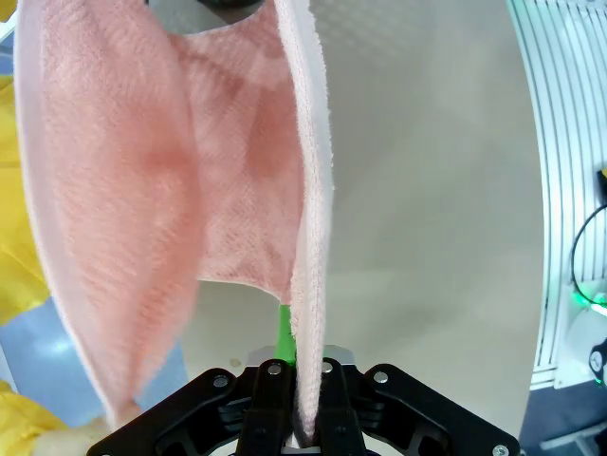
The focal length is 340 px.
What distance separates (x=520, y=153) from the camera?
0.410 m

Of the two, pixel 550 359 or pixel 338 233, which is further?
pixel 550 359

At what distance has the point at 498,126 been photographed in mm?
412

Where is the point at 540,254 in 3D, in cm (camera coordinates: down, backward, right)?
(3.1, -42.2, 34.8)

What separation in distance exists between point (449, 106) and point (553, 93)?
304 millimetres

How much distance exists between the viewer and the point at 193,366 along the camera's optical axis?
0.560 m

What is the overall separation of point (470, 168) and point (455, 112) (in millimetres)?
80

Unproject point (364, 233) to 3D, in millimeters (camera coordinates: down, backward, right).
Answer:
(0, -470, 85)

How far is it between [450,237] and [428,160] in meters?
0.110

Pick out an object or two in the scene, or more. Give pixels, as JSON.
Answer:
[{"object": "towel", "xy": [190, 189]}]

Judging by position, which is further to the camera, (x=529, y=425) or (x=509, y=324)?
(x=529, y=425)

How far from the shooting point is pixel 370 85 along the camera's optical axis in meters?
0.440

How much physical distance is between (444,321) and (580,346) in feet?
1.327

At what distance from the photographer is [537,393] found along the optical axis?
1275 millimetres

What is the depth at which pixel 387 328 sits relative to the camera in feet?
1.580

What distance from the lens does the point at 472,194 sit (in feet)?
1.421

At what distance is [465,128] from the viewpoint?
0.423m

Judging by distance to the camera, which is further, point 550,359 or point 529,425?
point 529,425
